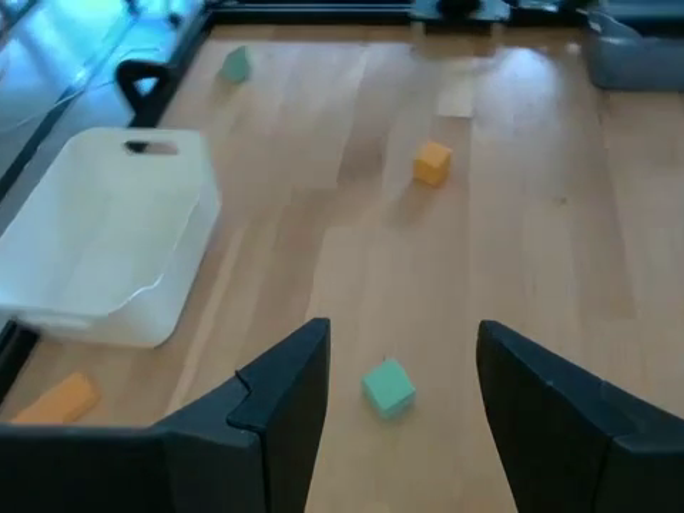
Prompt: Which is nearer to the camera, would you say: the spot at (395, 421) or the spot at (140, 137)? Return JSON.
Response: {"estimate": "spot at (395, 421)"}

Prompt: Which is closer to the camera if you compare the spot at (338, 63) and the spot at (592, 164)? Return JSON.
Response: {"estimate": "spot at (592, 164)"}

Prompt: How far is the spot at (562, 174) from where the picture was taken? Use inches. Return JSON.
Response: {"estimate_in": 18.7}

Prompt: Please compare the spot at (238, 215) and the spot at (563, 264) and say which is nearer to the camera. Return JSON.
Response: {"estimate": "spot at (563, 264)"}

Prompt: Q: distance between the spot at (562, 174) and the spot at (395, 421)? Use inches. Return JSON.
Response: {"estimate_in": 12.2}

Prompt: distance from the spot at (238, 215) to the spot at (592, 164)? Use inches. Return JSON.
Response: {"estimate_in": 15.0}

